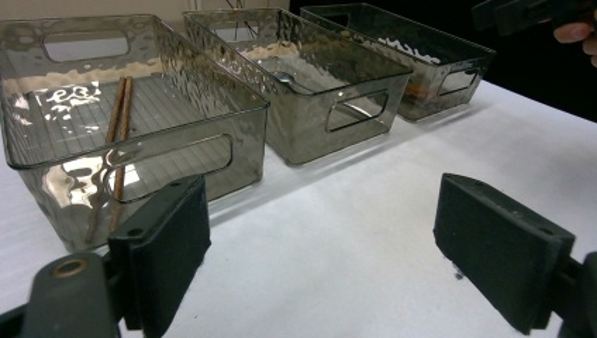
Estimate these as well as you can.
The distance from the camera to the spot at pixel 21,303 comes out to 17.1cm.
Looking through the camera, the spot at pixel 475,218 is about 8.2cm away.
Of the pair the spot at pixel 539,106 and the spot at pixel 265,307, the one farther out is the spot at pixel 539,106.
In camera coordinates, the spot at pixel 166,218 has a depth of 7.2cm.
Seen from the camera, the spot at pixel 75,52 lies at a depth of 34.9cm.
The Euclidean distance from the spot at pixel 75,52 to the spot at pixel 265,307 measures 36.1cm.
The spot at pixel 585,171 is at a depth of 35.4cm.
